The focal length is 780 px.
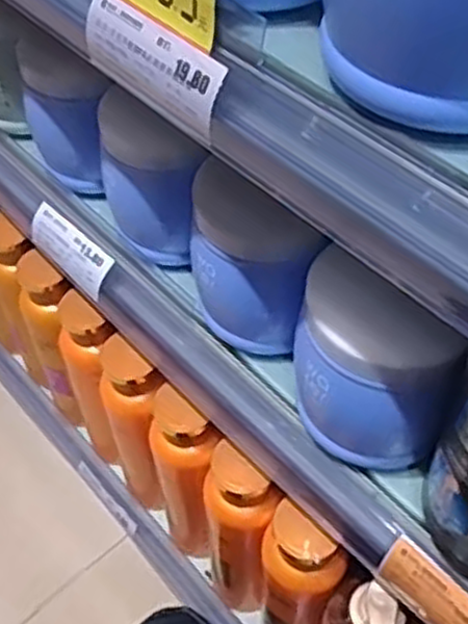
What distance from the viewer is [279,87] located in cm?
30.2

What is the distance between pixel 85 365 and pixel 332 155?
399 millimetres

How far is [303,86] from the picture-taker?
0.292 metres

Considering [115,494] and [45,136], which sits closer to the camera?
[45,136]

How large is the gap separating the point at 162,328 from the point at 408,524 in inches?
8.55

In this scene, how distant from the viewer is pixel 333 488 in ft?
1.629

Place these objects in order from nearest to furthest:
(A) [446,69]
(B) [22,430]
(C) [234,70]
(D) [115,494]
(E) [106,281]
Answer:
(A) [446,69], (C) [234,70], (E) [106,281], (D) [115,494], (B) [22,430]

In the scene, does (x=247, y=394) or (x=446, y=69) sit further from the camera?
(x=247, y=394)

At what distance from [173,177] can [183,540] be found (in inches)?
15.16

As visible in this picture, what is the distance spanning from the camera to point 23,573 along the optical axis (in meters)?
0.945

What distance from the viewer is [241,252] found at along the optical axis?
448 millimetres

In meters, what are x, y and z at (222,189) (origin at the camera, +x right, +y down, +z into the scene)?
(-0.007, -0.069, 0.439)

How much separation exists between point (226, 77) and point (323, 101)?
0.044 meters

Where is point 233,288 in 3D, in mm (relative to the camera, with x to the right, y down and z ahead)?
(0, -14, 473)

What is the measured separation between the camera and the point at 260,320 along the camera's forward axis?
1.597ft

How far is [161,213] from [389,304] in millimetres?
183

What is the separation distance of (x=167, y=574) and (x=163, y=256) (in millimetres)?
339

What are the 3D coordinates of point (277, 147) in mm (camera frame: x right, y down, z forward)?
(18, -67, 317)

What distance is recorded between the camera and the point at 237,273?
463mm

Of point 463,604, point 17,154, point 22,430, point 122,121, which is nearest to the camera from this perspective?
point 463,604

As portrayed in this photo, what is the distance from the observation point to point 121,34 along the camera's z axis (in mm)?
345

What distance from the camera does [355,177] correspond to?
0.297 metres

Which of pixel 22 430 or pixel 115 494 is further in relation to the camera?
pixel 22 430
